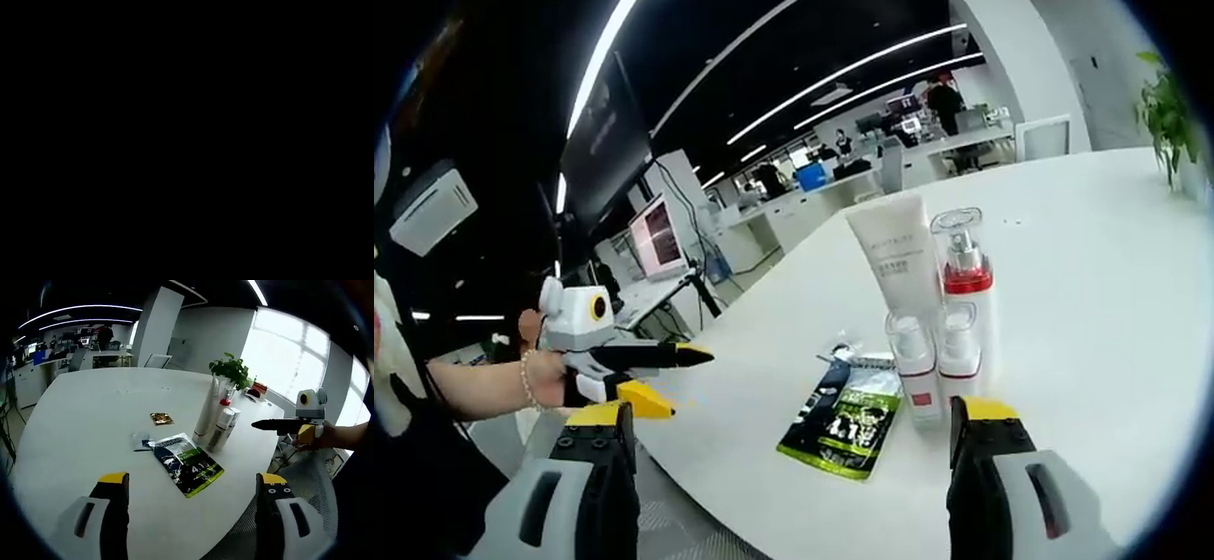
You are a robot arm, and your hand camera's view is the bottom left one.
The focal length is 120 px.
In camera coordinates, the white table at (87, 413) has a depth of 0.297 meters.
The segment joining pixel (203, 334) and the white table at (87, 413) has a length of 3.239 meters.
Looking through the camera, pixel (188, 397) is about 0.633 meters away.
In the comparison between pixel (253, 460) and pixel (208, 373), the closer to the camera is pixel (253, 460).
